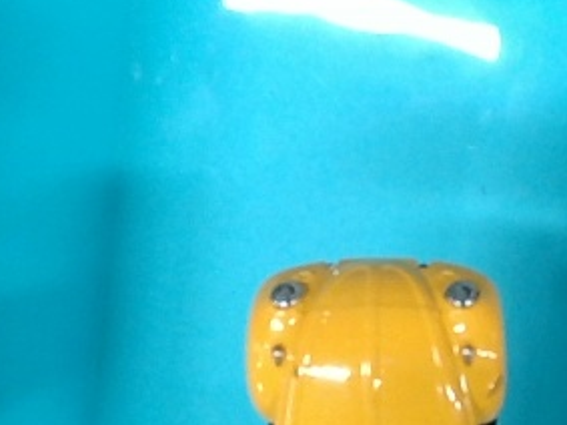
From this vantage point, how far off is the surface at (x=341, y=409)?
13.2 cm
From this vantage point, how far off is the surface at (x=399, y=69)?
27.7 cm
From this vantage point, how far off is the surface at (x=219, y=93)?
29.6 cm
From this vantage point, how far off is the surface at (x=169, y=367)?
32.2 cm
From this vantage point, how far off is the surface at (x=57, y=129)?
27.1 cm
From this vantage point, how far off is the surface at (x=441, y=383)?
13.0 cm
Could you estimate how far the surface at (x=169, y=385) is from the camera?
32.4 cm
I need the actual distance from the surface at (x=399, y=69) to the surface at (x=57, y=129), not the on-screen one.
11.5 cm
